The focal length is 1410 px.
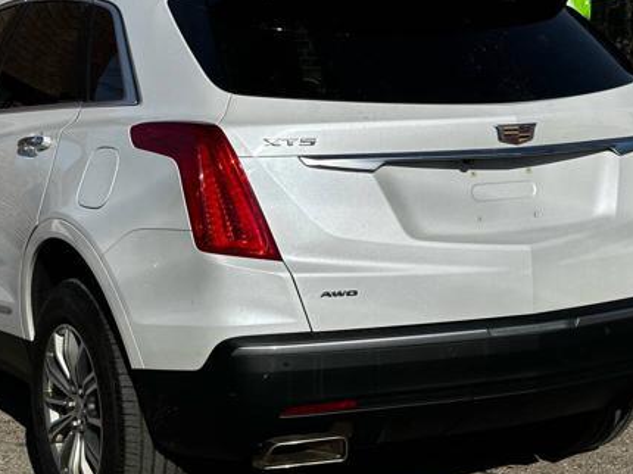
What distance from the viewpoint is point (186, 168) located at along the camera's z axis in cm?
384

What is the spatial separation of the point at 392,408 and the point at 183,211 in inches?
31.0

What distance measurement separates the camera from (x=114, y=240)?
4.04 m

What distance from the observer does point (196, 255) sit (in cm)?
378

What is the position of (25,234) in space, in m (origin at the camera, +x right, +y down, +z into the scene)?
(-0.97, -0.01, 4.65)

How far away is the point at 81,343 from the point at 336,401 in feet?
3.11

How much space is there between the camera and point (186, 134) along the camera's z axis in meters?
3.90

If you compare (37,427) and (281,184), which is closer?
(281,184)

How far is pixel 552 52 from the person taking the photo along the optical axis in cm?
438

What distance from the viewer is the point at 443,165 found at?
13.0 ft

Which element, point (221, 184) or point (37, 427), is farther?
point (37, 427)

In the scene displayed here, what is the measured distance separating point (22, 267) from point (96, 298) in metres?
0.58

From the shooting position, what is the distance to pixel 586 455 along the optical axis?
5250 millimetres

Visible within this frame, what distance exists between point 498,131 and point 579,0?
31589 millimetres

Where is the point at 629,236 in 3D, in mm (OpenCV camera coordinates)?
(938, -2, 4255)

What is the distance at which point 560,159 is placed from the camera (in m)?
4.13

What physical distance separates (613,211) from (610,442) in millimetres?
1462

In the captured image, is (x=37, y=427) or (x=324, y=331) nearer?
(x=324, y=331)

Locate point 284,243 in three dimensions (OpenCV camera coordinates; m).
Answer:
(-0.09, 0.02, 3.78)

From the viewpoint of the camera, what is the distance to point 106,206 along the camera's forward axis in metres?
4.12

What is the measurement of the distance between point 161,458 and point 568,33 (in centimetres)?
185
